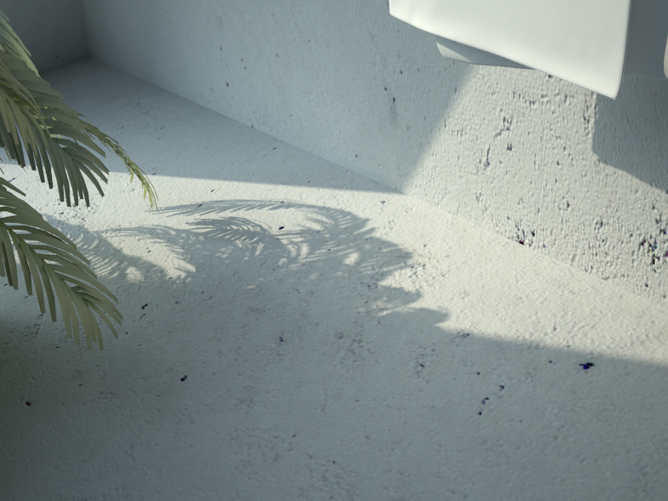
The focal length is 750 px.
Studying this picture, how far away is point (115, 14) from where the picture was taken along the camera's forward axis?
2622 millimetres

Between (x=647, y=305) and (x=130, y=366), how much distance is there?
915 millimetres

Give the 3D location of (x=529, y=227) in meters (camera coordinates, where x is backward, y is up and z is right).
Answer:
(-1.42, 0.04, 0.37)

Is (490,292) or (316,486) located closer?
(316,486)

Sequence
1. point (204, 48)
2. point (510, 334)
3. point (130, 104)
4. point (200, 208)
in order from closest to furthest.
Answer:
point (510, 334) < point (200, 208) < point (204, 48) < point (130, 104)

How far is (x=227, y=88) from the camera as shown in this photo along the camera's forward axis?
2.19 m

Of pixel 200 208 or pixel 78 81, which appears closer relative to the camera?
pixel 200 208

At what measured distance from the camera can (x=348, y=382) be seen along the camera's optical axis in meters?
1.24

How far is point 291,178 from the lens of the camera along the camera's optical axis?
1.88 m

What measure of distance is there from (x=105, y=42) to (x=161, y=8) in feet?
2.14

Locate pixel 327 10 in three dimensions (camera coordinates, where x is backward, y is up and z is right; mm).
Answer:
(-1602, 512, -13)

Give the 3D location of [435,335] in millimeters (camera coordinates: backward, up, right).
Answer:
(-1293, -146, 175)

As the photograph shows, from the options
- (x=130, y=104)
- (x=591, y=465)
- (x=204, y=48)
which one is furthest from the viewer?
(x=130, y=104)

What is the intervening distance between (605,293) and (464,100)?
1.42 ft

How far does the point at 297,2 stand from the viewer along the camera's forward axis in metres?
1.68

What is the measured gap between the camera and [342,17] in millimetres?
1570

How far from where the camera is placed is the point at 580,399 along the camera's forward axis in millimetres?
1114

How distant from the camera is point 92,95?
267 centimetres

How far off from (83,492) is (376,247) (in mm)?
707

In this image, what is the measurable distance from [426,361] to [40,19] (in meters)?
2.19

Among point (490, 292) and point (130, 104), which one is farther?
point (130, 104)

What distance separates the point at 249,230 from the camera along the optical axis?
1.71 m

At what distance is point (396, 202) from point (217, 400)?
0.64m
